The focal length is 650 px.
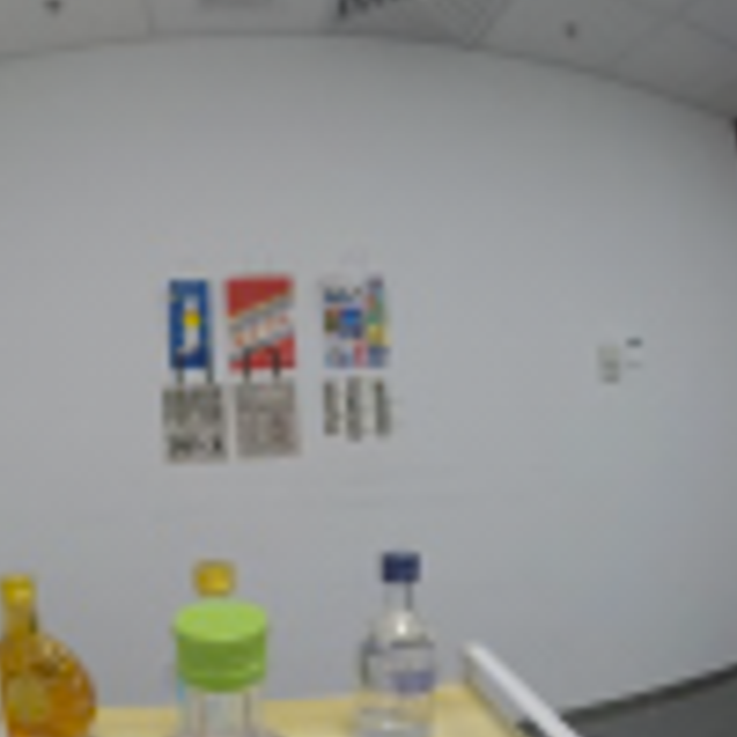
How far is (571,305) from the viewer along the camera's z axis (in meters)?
2.26

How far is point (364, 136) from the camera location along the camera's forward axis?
2130 millimetres

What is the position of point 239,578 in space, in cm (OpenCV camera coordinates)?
(-39.1, 65.7, 191.3)

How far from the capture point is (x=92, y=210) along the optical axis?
6.231 feet

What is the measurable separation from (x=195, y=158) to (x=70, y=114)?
470 millimetres

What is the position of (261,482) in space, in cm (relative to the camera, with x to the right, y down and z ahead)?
(-32.6, 35.2, 195.1)

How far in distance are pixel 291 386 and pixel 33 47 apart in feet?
4.98

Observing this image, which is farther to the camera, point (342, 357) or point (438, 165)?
point (438, 165)

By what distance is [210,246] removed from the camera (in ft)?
6.48

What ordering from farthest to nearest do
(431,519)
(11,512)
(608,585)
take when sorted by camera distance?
(608,585), (431,519), (11,512)

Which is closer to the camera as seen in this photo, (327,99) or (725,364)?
(327,99)

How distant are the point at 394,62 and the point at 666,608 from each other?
7.577 feet

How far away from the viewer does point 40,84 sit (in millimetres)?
1894

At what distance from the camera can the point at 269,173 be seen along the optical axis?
2042mm

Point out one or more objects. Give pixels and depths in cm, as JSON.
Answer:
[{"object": "blue cap", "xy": [401, 571], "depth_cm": 28.6}, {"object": "posters", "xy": [276, 364], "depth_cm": 199.1}, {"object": "amber-orange bottle", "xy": [40, 674], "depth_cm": 24.4}]

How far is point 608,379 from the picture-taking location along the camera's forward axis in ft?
7.46

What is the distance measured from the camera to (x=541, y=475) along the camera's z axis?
85.79 inches

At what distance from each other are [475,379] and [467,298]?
27.0 centimetres
